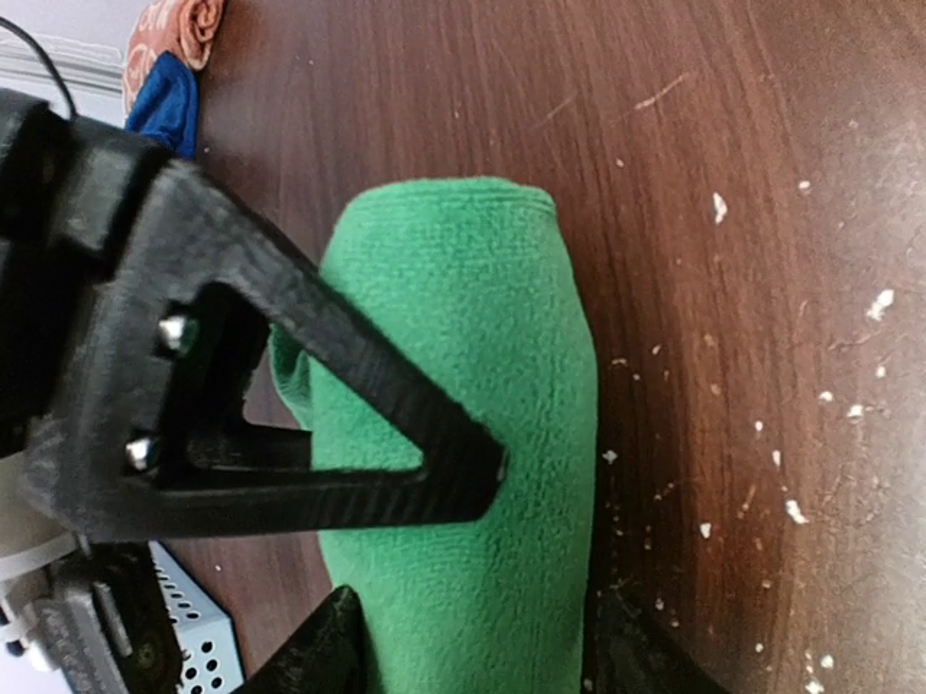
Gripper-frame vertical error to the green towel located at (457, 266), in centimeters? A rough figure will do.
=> 7 cm up
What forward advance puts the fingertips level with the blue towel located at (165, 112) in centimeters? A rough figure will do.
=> 27 cm
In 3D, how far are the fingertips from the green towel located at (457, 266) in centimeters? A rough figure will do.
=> 7 cm
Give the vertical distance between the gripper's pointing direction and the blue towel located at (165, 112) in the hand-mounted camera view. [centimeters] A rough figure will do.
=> 14 cm up
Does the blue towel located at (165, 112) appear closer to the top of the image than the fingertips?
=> yes
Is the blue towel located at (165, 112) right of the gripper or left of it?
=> left
